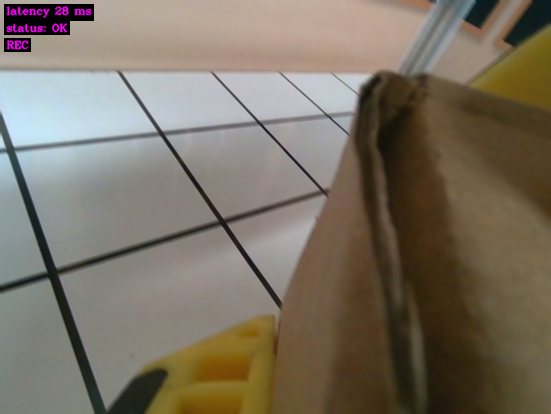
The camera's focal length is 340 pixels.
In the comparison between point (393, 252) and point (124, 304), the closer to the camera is point (393, 252).
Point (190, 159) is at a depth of 26.2cm.
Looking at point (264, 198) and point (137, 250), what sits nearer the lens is point (137, 250).
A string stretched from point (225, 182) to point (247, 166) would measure 3.0cm.
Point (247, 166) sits 27.9cm from the camera.
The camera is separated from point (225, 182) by 25.8cm.
